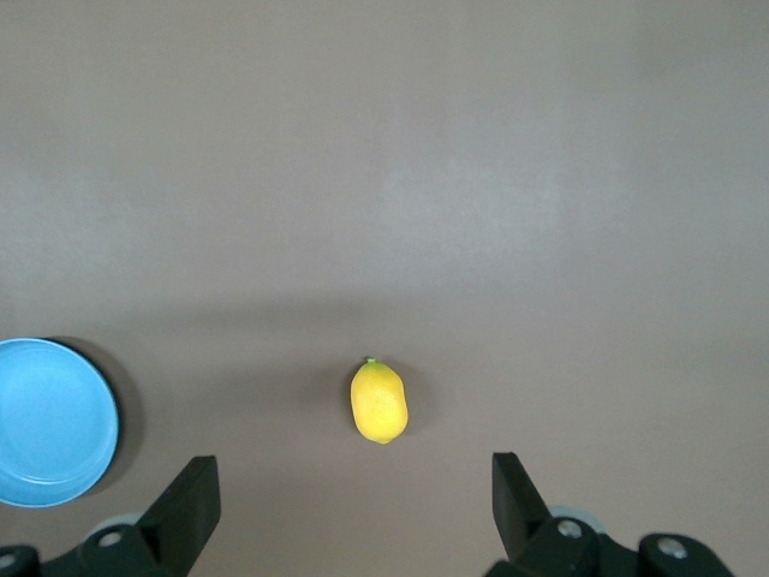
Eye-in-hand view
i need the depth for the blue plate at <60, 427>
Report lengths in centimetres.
53.9 cm

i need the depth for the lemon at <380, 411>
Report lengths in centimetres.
48.0 cm

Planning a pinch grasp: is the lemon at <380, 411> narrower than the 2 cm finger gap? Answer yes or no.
no

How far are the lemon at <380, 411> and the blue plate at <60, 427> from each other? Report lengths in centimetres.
38.1 cm

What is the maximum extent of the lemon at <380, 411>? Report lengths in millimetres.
92 mm

